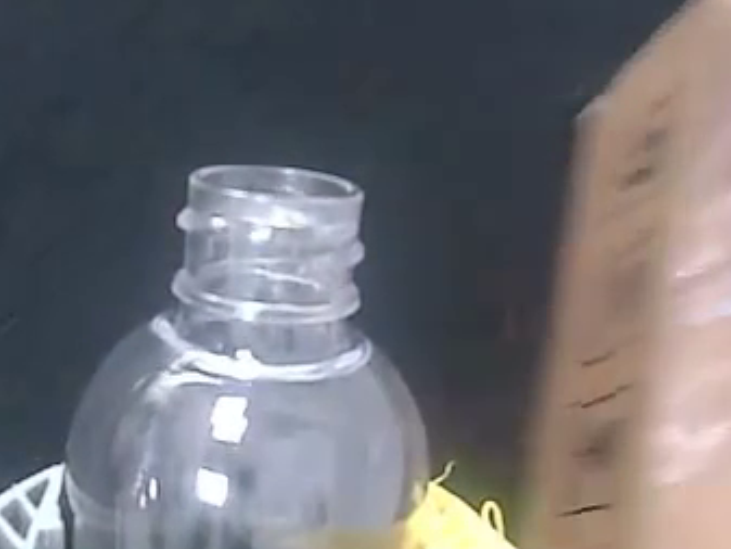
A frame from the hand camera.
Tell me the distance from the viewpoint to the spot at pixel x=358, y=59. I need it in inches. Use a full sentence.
The camera is separated from the spot at pixel x=358, y=59 by 10.3 in.
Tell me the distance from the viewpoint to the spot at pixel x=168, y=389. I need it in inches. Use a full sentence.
The camera is separated from the spot at pixel x=168, y=389 by 4.2 in.
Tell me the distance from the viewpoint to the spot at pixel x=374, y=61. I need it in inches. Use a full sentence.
The camera is separated from the spot at pixel x=374, y=61 by 10.3 in.
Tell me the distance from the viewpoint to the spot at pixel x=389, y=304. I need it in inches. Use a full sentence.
The camera is separated from the spot at pixel x=389, y=304 by 9.3 in.
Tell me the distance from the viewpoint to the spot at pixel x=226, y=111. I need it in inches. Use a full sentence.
The camera is separated from the spot at pixel x=226, y=111 by 9.6 in.
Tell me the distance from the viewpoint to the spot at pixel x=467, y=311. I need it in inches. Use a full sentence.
The camera is separated from the spot at pixel x=467, y=311 by 9.5 in.
